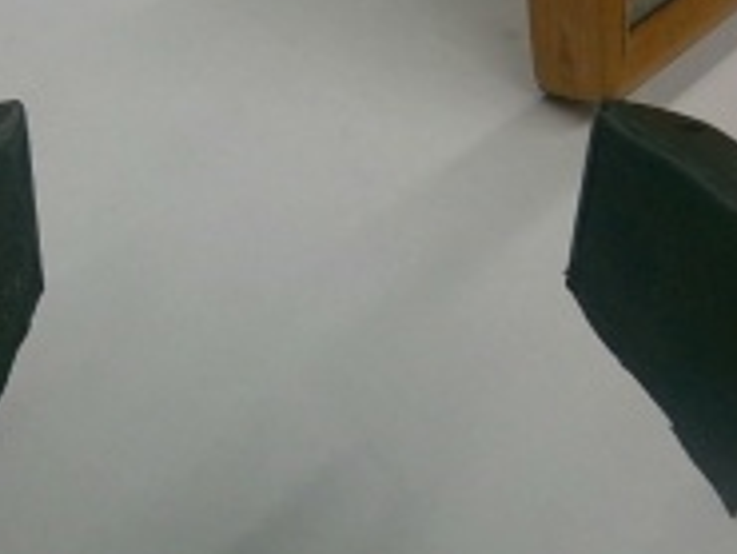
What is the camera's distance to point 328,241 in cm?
18.7

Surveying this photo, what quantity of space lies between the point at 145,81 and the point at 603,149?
13.8cm

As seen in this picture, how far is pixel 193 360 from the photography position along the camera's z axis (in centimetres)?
16.2

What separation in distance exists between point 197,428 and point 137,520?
19 millimetres

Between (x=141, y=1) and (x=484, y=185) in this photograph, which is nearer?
(x=484, y=185)

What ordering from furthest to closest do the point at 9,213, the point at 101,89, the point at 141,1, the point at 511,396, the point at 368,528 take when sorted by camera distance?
the point at 141,1 > the point at 101,89 > the point at 511,396 > the point at 368,528 > the point at 9,213

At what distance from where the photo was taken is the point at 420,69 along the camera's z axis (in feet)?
0.753

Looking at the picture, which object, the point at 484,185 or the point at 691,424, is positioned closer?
the point at 691,424

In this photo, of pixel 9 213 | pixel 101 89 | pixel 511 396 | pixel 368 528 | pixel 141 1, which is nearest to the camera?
pixel 9 213

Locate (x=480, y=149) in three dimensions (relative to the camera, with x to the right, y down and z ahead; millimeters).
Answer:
(26, -31, 213)

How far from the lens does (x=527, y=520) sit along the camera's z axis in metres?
0.155

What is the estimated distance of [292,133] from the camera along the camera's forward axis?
20.6 centimetres

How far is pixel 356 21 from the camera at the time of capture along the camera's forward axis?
239 millimetres

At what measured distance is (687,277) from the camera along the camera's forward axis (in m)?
0.093

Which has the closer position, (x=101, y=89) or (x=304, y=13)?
(x=101, y=89)

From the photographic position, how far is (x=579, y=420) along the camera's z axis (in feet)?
0.558

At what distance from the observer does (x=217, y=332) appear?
16.7 centimetres

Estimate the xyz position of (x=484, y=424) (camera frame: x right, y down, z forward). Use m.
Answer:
(0.020, 0.027, 0.165)

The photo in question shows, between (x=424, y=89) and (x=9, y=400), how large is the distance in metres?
0.129

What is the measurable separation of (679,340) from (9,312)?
7.1cm

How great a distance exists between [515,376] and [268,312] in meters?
0.049

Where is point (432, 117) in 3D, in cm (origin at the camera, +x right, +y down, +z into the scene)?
(1.5, -4.0, 21.8)

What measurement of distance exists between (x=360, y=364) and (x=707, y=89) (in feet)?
0.453
